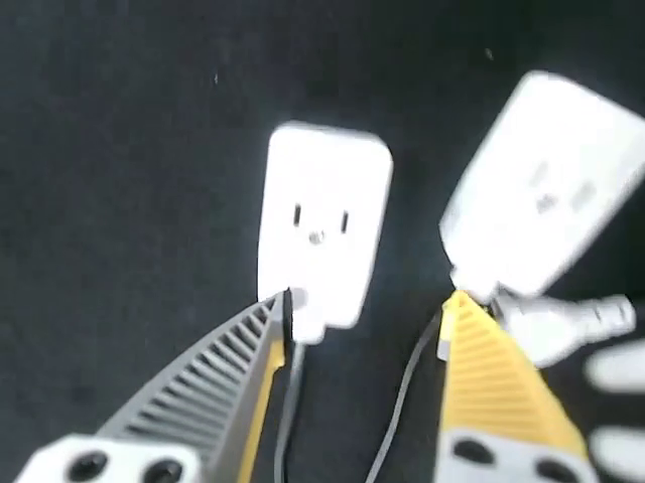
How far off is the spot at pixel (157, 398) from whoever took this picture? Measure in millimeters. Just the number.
87

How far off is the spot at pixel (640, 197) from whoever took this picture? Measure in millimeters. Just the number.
125

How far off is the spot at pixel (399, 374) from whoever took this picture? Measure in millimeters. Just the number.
148

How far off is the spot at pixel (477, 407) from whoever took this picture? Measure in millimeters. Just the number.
87

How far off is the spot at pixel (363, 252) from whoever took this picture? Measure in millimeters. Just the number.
126

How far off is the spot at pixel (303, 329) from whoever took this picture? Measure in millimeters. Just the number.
137

